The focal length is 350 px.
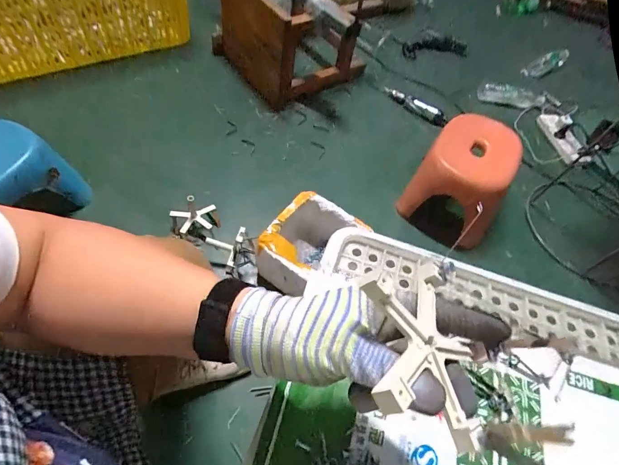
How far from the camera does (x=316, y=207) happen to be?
802mm

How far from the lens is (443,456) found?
12.86 inches

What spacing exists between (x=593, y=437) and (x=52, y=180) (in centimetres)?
103.7

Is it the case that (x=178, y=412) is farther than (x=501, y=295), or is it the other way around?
(x=178, y=412)

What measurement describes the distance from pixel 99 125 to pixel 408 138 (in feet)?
3.548

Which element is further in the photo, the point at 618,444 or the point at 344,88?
the point at 344,88

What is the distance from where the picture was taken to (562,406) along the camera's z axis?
362 mm

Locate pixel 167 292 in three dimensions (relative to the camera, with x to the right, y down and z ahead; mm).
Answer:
(-112, 47, 276)

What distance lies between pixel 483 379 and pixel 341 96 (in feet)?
3.635

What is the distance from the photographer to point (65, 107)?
121.5 cm

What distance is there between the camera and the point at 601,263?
89.5 cm

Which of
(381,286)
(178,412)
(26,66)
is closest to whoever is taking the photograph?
(381,286)

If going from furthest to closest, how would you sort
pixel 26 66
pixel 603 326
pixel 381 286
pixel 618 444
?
pixel 26 66, pixel 603 326, pixel 618 444, pixel 381 286

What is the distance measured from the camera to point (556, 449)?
0.340m

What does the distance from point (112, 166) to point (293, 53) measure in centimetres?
78.6

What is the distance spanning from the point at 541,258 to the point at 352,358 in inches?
35.89

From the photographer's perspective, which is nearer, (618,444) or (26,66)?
(618,444)

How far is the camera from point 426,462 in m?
0.323

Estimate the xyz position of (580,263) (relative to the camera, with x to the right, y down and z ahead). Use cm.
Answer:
(67.9, 7.8, 90.8)

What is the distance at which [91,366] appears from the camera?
330 mm

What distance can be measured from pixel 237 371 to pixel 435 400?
568mm

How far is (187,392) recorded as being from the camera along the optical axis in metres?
0.699

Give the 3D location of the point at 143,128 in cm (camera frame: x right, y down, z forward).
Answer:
(-57.6, -36.0, 120.7)
